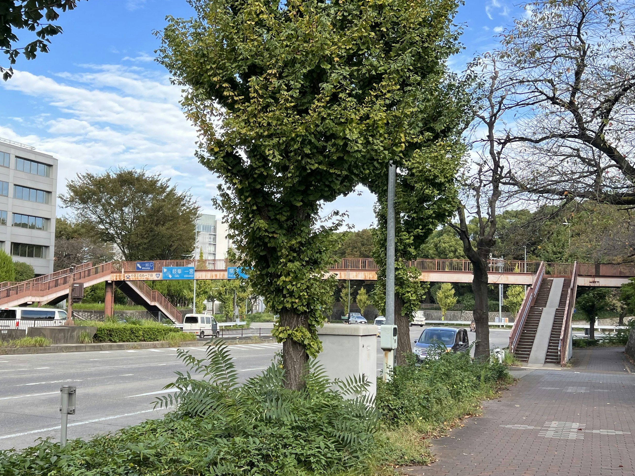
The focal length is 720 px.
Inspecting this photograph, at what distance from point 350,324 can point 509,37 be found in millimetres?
9866

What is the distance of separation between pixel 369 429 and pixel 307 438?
1.17 metres

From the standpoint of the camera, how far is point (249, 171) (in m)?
8.64

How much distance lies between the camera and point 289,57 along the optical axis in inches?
318

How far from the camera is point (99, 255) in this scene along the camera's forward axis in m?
69.1

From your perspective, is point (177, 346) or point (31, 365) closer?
point (31, 365)

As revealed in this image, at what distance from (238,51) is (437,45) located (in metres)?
5.25

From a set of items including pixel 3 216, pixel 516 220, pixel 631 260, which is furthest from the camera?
pixel 3 216

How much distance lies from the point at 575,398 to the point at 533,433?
5645 mm

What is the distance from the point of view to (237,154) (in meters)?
8.75

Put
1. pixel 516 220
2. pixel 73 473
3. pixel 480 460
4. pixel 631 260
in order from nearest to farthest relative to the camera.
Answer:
pixel 73 473, pixel 480 460, pixel 516 220, pixel 631 260

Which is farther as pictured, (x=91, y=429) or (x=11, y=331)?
(x=11, y=331)

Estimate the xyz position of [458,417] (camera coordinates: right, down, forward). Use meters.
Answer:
(2.31, 2.96, 11.89)

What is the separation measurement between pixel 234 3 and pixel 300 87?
1593 millimetres

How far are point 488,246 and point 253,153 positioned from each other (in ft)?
37.3

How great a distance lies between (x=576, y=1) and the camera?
16.0 meters

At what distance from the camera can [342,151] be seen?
8.47 metres

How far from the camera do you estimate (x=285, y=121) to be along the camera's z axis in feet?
26.1

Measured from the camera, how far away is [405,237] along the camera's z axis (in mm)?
14985

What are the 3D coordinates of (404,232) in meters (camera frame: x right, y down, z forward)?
(1.81, -0.12, 15.02)

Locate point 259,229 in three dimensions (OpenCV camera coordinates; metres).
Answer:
(-0.71, -0.11, 8.69)

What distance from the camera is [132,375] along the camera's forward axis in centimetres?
1936

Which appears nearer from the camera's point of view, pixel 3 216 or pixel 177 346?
pixel 177 346
